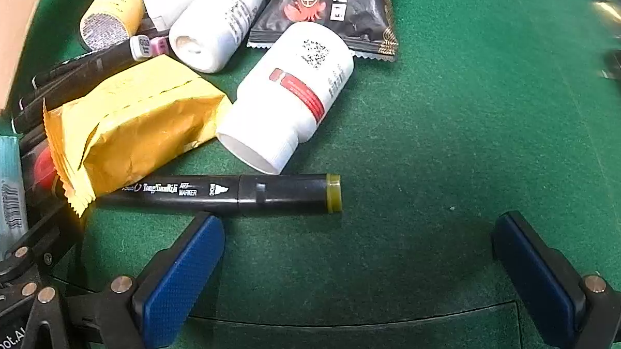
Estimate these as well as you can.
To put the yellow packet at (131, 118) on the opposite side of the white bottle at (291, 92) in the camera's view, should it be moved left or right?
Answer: right
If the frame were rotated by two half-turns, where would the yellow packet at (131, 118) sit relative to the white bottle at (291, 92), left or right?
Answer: left
